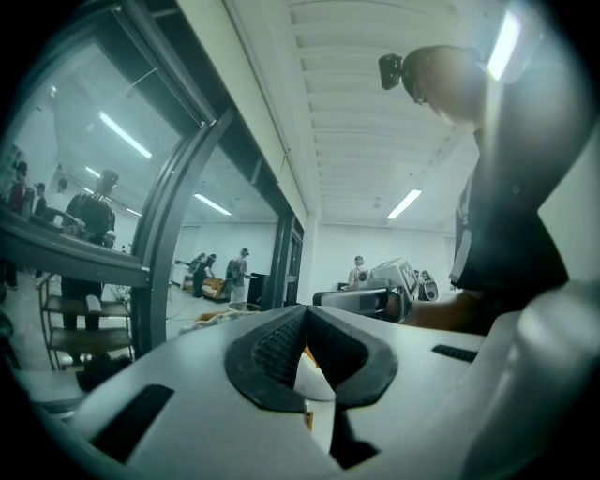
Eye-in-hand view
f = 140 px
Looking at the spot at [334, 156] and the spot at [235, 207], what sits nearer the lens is the spot at [334, 156].
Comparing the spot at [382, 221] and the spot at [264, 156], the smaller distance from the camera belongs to the spot at [264, 156].
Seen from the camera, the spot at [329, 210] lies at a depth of 355 centimetres.
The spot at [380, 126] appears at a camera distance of 129 centimetres.
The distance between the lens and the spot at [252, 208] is 391 centimetres.
